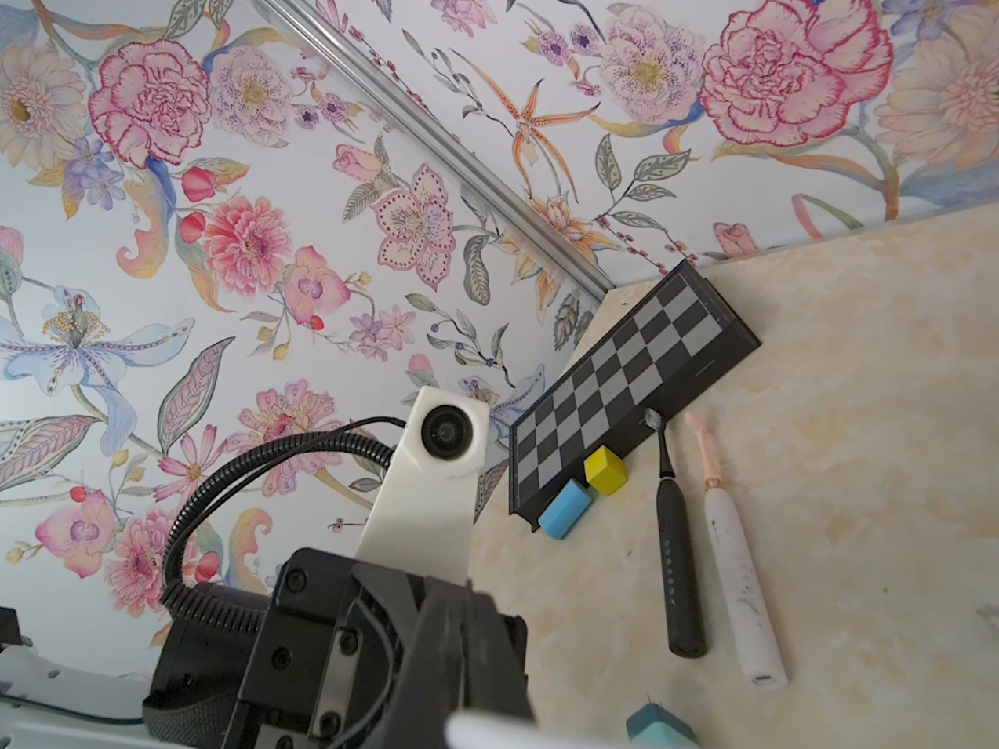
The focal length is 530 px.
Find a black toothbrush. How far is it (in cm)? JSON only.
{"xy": [681, 588], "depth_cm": 39.0}
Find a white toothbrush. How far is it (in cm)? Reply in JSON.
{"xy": [760, 659], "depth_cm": 31.8}
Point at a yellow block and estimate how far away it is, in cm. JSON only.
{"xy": [603, 463], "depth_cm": 53.2}
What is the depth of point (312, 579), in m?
0.181
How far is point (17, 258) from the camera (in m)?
0.654
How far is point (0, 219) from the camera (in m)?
0.650
